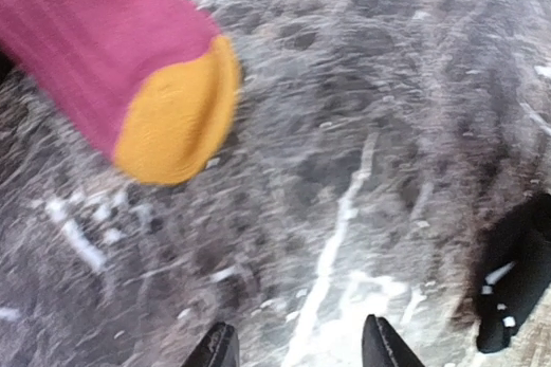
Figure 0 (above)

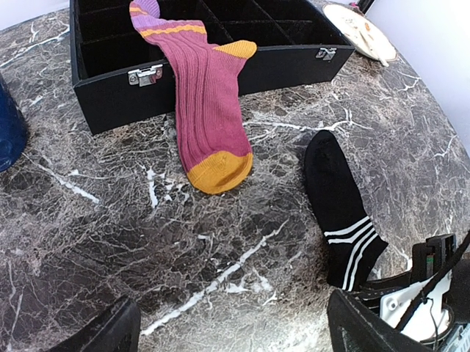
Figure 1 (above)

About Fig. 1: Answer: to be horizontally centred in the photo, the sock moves left.
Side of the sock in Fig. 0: left.
